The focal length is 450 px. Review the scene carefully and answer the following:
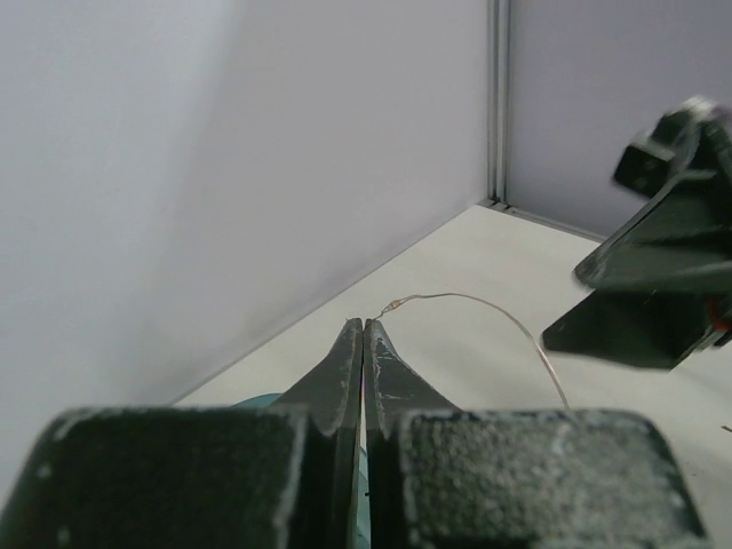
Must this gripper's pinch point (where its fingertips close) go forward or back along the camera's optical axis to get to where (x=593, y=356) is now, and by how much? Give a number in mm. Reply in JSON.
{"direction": "forward", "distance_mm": 127}

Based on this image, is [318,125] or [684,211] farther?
[318,125]

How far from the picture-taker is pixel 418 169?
72.7cm

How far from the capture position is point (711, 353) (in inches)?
19.40

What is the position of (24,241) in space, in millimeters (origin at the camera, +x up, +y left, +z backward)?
(33, 320, -410)

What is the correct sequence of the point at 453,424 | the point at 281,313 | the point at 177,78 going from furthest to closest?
the point at 281,313, the point at 177,78, the point at 453,424

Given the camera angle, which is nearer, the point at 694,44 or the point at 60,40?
the point at 60,40

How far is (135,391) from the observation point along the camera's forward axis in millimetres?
539

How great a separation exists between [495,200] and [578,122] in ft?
0.705

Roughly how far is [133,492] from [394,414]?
0.165ft

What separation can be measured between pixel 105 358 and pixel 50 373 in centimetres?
5.2

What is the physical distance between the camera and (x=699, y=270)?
0.202 m

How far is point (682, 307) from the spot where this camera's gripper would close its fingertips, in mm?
212

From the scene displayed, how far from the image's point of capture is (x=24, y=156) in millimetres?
387

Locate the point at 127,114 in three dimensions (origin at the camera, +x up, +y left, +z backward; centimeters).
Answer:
(15.7, 23.4, -42.7)

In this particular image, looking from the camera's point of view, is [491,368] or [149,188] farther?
[491,368]

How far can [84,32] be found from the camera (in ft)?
1.257

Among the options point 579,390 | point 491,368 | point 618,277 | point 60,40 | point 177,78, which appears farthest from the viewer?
point 491,368

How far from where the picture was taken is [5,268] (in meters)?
0.407

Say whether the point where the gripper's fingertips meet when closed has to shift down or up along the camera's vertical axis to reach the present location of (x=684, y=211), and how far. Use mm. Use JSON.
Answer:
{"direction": "up", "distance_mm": 51}

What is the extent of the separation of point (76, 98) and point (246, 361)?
351 millimetres

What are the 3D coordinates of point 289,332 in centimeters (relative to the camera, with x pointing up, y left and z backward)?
(-7.7, 11.2, -62.9)

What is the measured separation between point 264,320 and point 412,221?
300 mm

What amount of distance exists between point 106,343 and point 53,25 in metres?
0.312

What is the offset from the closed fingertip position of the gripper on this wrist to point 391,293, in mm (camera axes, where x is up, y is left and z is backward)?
(-5, -34, -516)

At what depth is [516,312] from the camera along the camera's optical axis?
0.592m

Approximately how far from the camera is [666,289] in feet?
0.683
